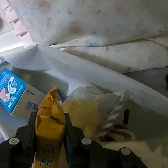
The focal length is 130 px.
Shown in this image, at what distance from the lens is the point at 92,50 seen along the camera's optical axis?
257mm

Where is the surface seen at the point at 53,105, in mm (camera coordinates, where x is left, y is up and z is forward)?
(24, -17, 100)

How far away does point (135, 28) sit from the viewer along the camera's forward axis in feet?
0.69

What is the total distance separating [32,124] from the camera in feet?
0.29

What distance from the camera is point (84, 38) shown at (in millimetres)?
241

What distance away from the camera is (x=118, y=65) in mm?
261

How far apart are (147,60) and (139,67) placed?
0.02 meters

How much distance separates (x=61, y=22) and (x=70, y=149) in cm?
20.8

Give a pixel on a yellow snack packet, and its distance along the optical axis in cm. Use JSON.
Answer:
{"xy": [49, 139], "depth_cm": 8.3}

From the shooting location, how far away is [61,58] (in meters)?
0.19

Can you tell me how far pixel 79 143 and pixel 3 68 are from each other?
10.05 inches

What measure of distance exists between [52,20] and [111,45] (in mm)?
123

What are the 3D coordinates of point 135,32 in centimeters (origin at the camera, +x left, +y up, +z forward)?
(-10.0, 9.1, 21.7)

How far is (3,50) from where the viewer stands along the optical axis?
0.46 metres

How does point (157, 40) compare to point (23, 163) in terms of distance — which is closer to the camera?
point (23, 163)

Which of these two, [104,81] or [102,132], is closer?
[102,132]

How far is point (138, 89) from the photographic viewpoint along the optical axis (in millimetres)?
125

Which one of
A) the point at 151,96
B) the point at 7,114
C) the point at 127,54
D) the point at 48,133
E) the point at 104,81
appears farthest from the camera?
the point at 127,54
